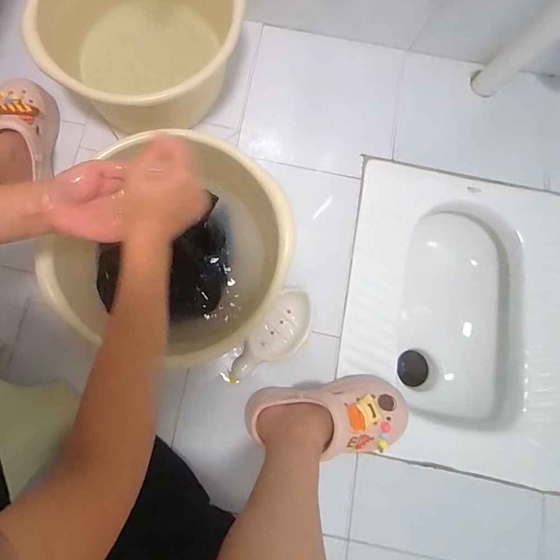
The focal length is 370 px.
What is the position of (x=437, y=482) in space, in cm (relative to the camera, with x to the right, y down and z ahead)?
(26.4, 34.5, 73.3)

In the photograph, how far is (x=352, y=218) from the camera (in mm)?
732

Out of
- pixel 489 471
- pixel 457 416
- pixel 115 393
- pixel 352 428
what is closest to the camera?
pixel 115 393

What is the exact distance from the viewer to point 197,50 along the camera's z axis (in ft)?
2.16

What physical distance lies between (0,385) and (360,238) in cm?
62.5

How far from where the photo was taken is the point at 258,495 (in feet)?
1.45

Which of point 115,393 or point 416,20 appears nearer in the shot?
point 115,393

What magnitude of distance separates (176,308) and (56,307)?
0.18 metres

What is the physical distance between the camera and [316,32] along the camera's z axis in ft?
2.47

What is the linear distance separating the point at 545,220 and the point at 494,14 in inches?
15.30

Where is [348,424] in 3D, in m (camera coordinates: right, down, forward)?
(0.093, 0.206, 0.583)

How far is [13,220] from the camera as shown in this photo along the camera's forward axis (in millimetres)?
319

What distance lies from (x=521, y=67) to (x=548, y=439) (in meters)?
0.69

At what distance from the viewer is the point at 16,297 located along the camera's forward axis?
2.016ft

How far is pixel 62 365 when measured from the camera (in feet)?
2.05

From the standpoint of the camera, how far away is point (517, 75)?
791mm

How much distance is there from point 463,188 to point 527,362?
13.21 inches

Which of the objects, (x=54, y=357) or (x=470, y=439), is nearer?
(x=54, y=357)

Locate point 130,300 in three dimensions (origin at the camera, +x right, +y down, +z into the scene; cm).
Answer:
(-14.2, 1.9, 33.4)

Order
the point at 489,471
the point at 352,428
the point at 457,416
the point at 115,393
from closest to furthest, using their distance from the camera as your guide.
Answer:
the point at 115,393 → the point at 352,428 → the point at 489,471 → the point at 457,416

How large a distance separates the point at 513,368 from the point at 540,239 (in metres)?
0.25

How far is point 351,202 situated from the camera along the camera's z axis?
72.8 cm

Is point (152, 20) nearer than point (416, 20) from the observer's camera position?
Yes
